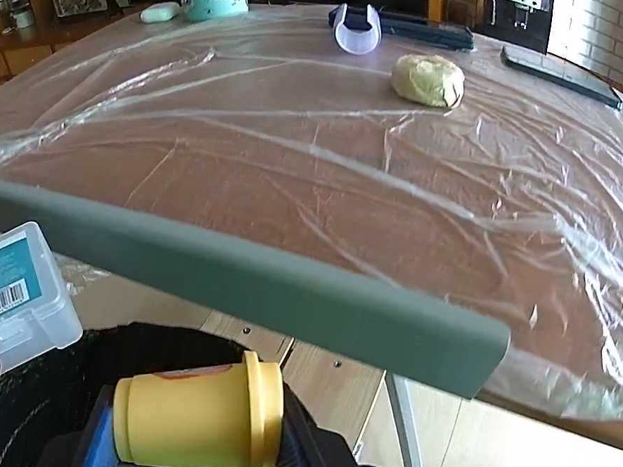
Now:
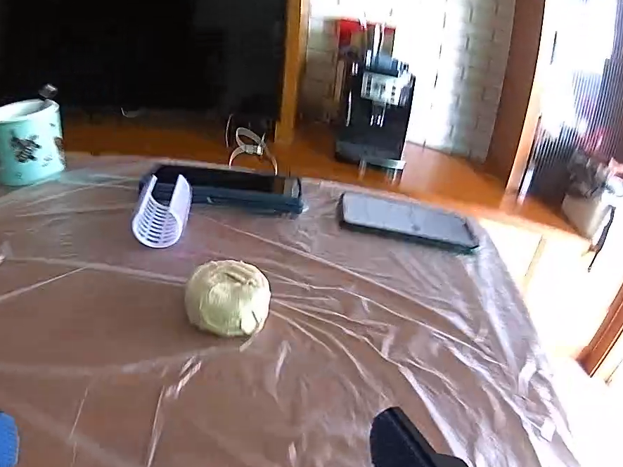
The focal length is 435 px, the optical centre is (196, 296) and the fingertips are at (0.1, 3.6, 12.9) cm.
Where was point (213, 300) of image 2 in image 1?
[420, 72]
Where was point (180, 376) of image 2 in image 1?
[399, 122]
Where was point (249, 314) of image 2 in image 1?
[451, 87]
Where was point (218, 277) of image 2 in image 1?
[420, 60]
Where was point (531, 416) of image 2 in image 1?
out of view
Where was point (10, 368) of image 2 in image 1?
[240, 113]
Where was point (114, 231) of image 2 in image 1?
[311, 45]
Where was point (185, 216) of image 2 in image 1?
[378, 34]
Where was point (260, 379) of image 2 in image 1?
[465, 134]
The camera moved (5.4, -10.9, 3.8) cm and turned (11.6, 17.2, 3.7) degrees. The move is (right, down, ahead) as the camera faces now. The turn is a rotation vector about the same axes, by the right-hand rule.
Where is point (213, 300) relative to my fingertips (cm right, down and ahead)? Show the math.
Match in image 1: (420, 72)
Lens distortion: too large to triangulate
Depth ~ 26.4 cm
Right of the camera = (x - centre x) * depth / focal length = (213 - 196) * 26.4 / 435 = 1.0 cm
Down from the camera = (y - centre y) * depth / focal length = (300 - 296) * 26.4 / 435 = 0.2 cm
Offset = (right, down, depth) - fingertips = (1.0, 0.2, 26.4) - (0.1, 3.6, 12.9) = (0.9, -3.4, 13.5) cm
Between the fingers? no
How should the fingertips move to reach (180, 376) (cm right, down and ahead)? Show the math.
Match in image 1: (399, 122)
Lens distortion: too large to triangulate
Depth ~ 24.8 cm
Right of the camera = (x - centre x) * depth / focal length = (180 - 196) * 24.8 / 435 = -0.9 cm
Down from the camera = (y - centre y) * depth / focal length = (376 - 296) * 24.8 / 435 = 4.6 cm
Offset = (right, down, depth) - fingertips = (-0.9, 4.6, 24.8) - (0.1, 3.6, 12.9) = (-1.0, 1.0, 11.9) cm
Between the fingers? no
